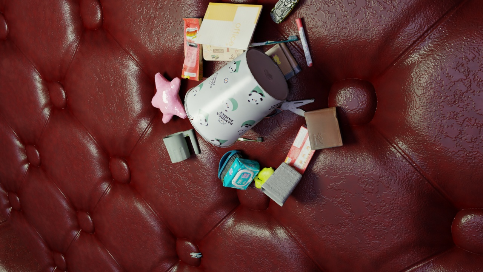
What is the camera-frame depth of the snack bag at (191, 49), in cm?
120.5
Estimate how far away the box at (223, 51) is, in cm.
113.7
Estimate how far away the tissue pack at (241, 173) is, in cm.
123.9
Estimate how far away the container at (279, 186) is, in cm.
114.7
